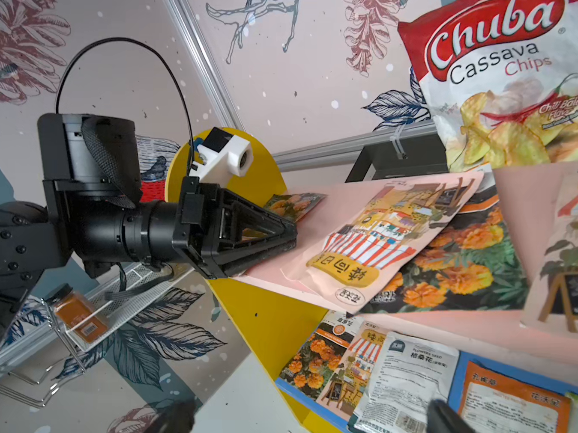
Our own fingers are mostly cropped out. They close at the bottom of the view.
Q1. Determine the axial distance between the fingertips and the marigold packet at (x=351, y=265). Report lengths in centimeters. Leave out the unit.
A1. 15.4

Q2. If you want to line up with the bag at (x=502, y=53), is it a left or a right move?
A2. right

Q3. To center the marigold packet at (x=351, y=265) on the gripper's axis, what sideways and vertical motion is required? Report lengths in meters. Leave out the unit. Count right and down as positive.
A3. 0.038, 0.035

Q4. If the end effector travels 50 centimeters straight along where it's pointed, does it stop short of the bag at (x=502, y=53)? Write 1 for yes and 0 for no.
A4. 0

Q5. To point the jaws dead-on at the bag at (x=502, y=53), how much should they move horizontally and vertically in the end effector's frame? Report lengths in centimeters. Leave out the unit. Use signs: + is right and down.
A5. 20.4, -12.4

